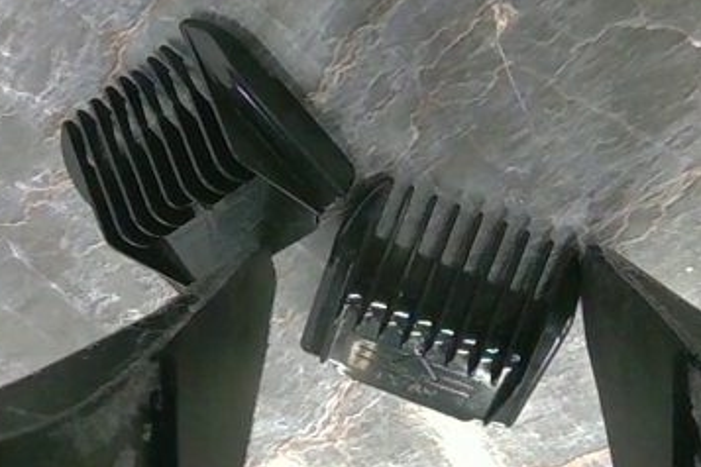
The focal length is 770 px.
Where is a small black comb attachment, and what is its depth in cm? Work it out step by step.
Position in the image: (444, 307)
Opposite edges: (328, 265), (559, 344)
Size in pixels = sqrt((559 - 328)^2 + (344 - 265)^2) = 244 px
Real size ≈ 4.9 cm
Depth = focal length * real size / size in pixels = 770 * 4.9 / 244 = 15.5 cm
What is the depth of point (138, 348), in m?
0.095
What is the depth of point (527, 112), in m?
0.137
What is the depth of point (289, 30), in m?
0.138
